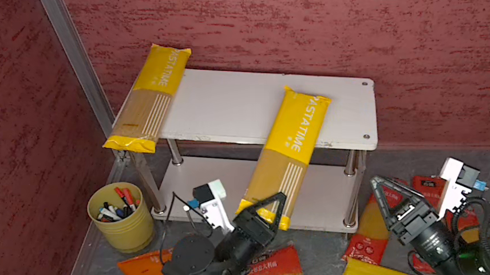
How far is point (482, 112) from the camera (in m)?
1.164
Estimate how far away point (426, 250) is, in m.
0.594
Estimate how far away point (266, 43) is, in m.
0.989
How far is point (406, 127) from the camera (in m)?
1.206
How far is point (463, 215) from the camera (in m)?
0.602
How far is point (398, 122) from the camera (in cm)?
119.3
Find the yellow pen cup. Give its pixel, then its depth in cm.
(119, 210), 98.0 cm
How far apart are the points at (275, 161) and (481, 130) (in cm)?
78.4
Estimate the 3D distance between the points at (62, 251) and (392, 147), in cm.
93.0
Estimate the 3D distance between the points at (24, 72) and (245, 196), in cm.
55.7
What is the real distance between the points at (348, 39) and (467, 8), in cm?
27.3
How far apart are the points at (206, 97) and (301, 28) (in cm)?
29.7
